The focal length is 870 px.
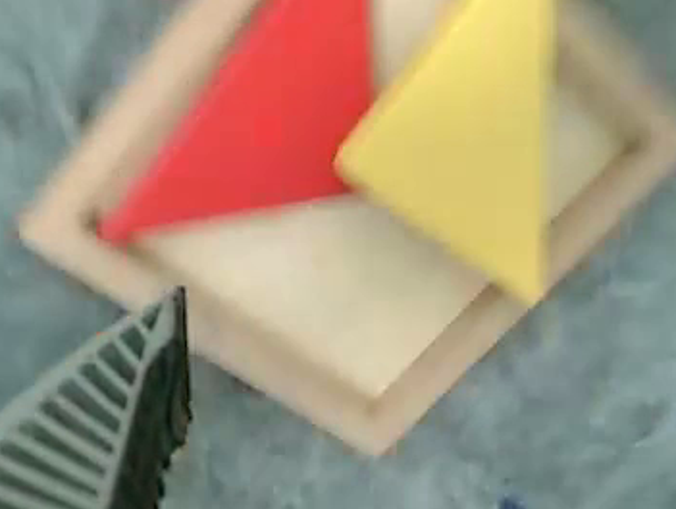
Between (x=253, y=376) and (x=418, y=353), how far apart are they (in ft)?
0.151

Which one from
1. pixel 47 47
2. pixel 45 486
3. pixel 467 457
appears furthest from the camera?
pixel 467 457

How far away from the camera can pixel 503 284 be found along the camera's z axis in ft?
0.718

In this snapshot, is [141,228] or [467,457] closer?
[141,228]

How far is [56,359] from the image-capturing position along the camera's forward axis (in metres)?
0.222

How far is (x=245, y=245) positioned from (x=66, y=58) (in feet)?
0.204

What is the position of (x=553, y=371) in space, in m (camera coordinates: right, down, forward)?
(0.060, 0.032, 0.249)

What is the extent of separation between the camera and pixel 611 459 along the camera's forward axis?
0.869ft

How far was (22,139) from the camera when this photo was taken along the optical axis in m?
0.196

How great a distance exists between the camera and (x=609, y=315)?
24.4cm

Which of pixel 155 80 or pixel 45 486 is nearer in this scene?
pixel 45 486

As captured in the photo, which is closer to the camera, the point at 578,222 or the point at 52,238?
the point at 52,238

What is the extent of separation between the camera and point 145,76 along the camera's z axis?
0.626ft

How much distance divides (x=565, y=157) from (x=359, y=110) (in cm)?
5.7

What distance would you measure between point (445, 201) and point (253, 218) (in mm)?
47

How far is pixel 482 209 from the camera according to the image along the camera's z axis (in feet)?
0.678

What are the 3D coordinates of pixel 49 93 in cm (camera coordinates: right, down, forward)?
(-6.6, -3.6, 19.2)

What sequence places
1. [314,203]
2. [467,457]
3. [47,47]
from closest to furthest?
1. [47,47]
2. [314,203]
3. [467,457]

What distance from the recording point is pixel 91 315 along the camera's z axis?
0.715 feet

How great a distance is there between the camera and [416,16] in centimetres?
19.4

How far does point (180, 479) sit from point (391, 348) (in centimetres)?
7.0

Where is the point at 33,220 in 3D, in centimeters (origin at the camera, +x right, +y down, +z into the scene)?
(-7.2, -0.8, 20.0)
